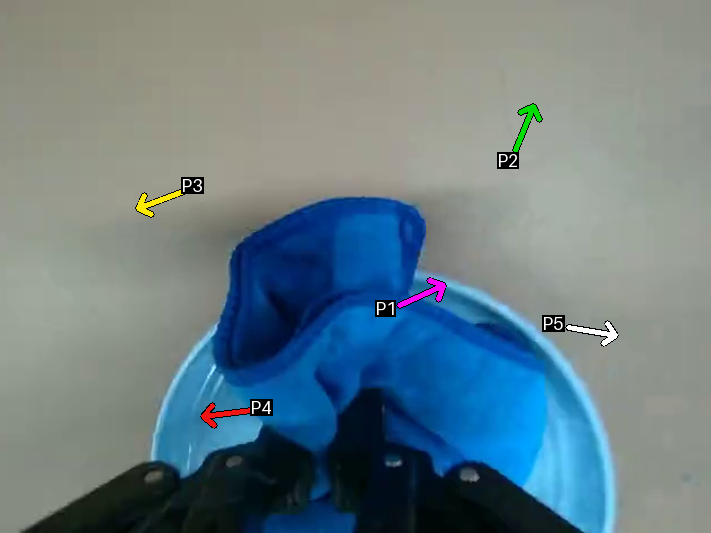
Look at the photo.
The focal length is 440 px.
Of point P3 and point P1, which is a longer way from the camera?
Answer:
point P3
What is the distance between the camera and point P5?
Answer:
roughly 0.193 m
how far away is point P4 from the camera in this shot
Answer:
roughly 0.201 m
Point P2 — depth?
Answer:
roughly 0.187 m
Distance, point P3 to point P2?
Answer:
roughly 0.184 m
